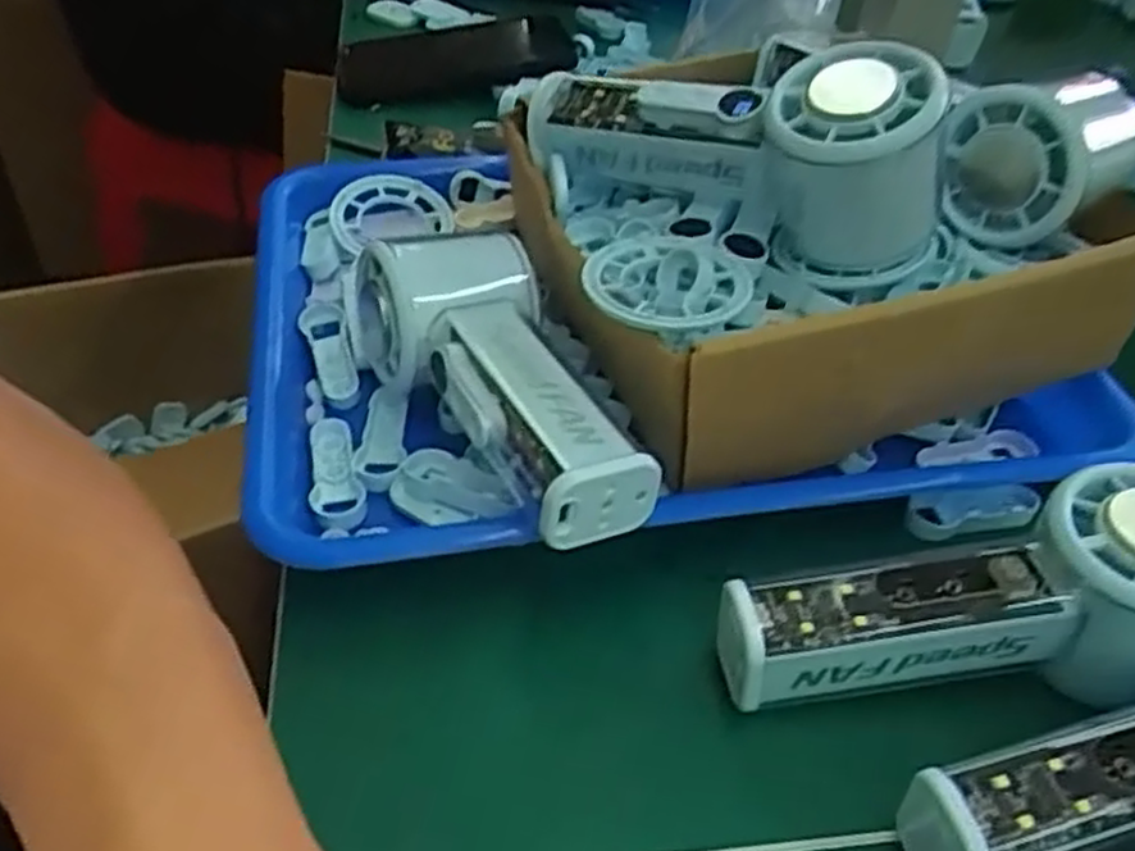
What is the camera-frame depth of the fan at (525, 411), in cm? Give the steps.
Opposite edges: (402, 239), (592, 544)
Real size across the line of sight ≈ 13.0 cm
Size in the image = √((592 - 402)² + (544 - 239)²) = 359 px
Focal length ≈ 950 px
Depth = focal length · real size / size in the image = 950 · 13.0 / 359 = 34.4 cm
